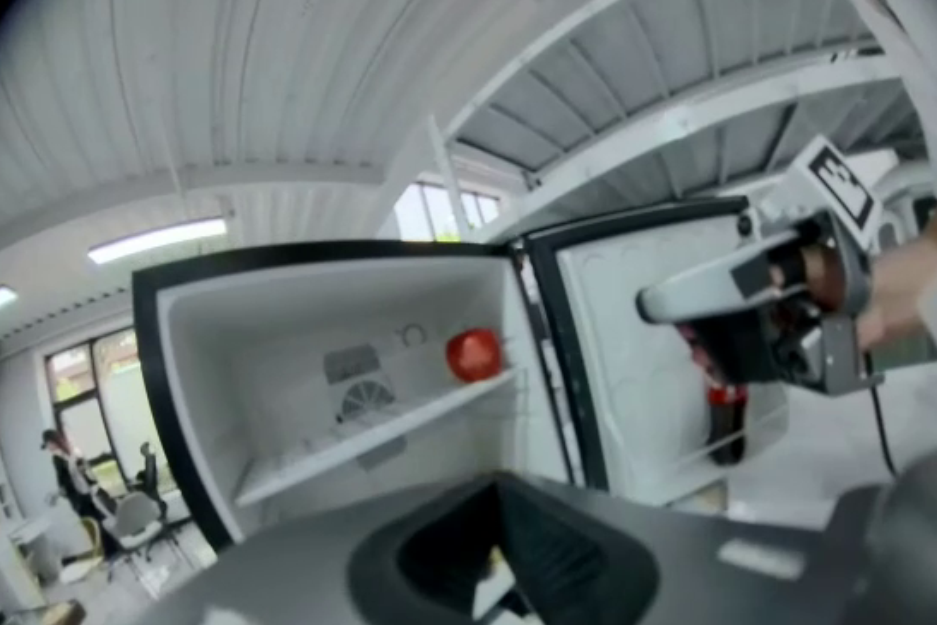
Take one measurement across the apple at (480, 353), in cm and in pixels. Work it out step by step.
Actual size ≈ 7.2 cm
Edges: (448, 361), (501, 349)
Size in the image = √((501 - 448)² + (361 - 349)²) = 54 px
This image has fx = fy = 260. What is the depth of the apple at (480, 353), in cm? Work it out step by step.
Distance from the camera = focal length × actual size / size in the image = 260 × 7.2 / 54 = 34.7 cm
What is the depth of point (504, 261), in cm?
35.1
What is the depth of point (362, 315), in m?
0.38
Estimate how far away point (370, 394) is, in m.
0.39
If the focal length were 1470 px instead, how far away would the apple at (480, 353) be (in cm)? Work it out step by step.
Distance from the camera = focal length × actual size / size in the image = 1470 × 7.2 / 54 = 196.0 cm
